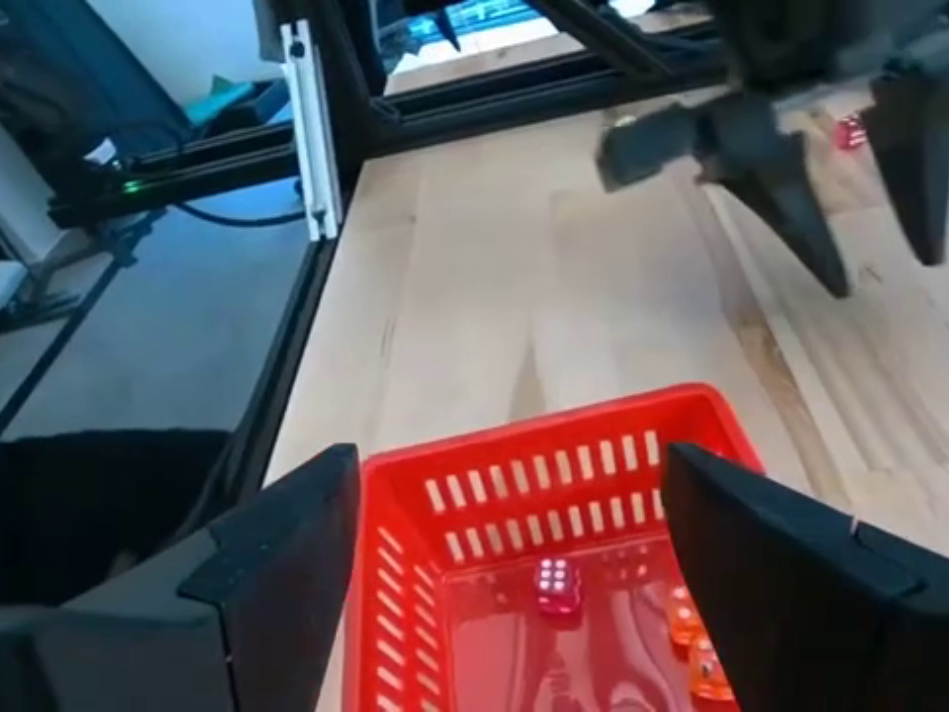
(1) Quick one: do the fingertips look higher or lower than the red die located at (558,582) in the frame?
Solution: In the frame, the fingertips appear higher than the red die located at (558,582).
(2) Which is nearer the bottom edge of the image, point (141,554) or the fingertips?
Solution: Point (141,554) is closer to the bottom edge than the fingertips.
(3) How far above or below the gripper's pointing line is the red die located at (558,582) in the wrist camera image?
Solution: Target offset 3.3 inches down.
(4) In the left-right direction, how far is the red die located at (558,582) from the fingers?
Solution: 0.8 inches right, more or less.
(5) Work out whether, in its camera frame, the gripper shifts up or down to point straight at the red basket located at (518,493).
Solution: Down, in the camera frame.
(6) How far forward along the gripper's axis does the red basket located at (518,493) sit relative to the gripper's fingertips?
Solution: Approximately 3.3 inches.
